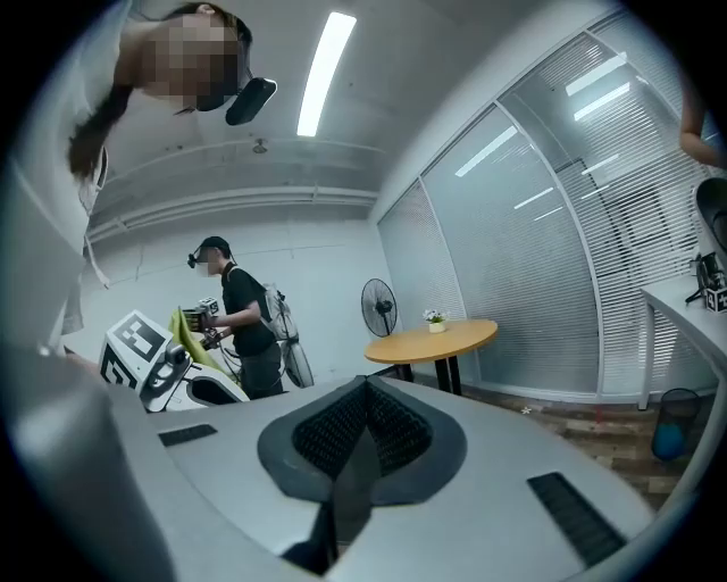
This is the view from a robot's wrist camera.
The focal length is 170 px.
**Question:** I want the one farther from the camera, the spot at pixel (340, 244) or the spot at pixel (440, 240).
**Answer:** spot at pixel (340, 244)

**Question:** Report the depth value at the spot at pixel (292, 196). (in feet)
**Answer:** 6.7

**Question:** Distance from camera to the spot at pixel (349, 200): does it exceed 5 feet? Yes or no?
**Answer:** Yes.

**Question:** Give me the depth of the spot at pixel (335, 338). (in feet)
**Answer:** 7.5

**Question:** Compared with the spot at pixel (414, 232), is the spot at pixel (300, 254) farther from the camera? Yes or no?
**Answer:** Yes.

